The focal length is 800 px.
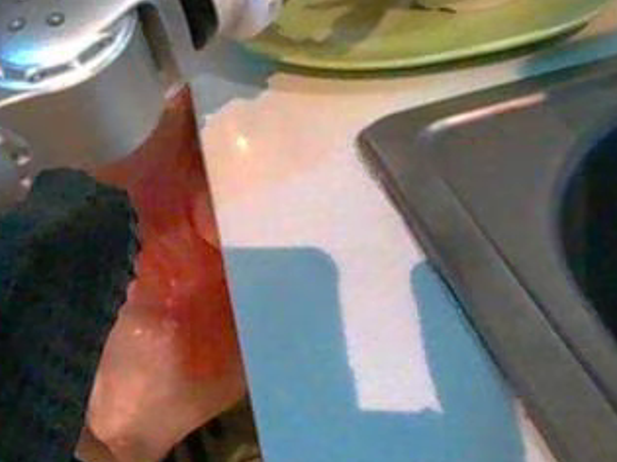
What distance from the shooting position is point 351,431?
0.694 feet

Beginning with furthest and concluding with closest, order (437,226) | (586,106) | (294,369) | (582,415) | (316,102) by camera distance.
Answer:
(316,102) > (586,106) > (437,226) > (294,369) > (582,415)

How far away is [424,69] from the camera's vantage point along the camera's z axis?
14.78 inches

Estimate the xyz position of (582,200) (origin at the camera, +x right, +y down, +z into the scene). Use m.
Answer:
(0.105, -0.012, 0.297)

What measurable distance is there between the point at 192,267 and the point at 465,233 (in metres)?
0.333

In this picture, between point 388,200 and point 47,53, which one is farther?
point 388,200

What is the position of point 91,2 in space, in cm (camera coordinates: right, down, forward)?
(-6.5, -6.8, 23.1)

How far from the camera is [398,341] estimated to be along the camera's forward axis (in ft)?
0.763

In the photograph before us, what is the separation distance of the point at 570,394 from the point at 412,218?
0.094 m

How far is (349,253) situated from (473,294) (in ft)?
0.160

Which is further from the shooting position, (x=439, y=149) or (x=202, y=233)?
(x=202, y=233)

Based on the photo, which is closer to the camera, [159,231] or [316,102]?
[316,102]

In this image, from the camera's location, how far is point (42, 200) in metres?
0.092

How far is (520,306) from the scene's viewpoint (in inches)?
9.13

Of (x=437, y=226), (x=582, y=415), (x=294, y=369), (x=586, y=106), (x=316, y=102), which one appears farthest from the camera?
(x=316, y=102)

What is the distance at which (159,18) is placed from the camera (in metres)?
0.242

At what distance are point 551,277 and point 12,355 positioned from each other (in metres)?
0.194

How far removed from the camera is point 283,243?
286 mm

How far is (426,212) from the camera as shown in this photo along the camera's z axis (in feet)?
0.920

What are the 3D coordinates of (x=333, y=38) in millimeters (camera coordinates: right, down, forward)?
(13, -106, 424)

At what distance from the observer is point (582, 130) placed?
308 mm

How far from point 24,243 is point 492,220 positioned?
20.9cm
